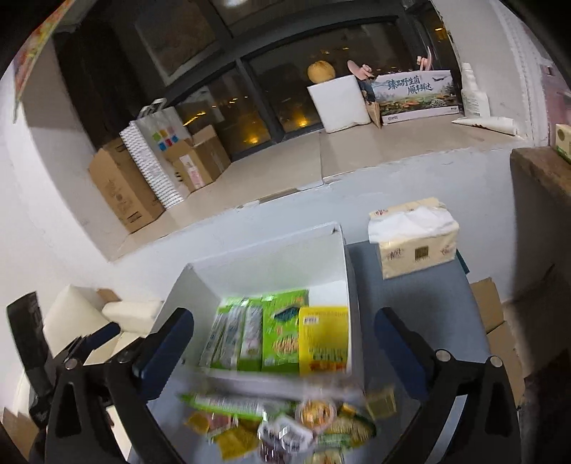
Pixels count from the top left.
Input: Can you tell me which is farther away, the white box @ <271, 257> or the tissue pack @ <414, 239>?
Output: the white box
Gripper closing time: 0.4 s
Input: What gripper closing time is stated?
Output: 0.4 s
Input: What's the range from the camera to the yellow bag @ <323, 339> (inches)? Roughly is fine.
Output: approx. 11 inches
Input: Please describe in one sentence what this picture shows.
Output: A tabletop beside a window is seen between two black gripper fingers, with several colourful packets in a white container and more items scattered in front of it.
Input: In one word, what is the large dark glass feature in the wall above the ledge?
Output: Window
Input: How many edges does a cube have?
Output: A cube has twelve edges.
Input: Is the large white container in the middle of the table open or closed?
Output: The container is open.
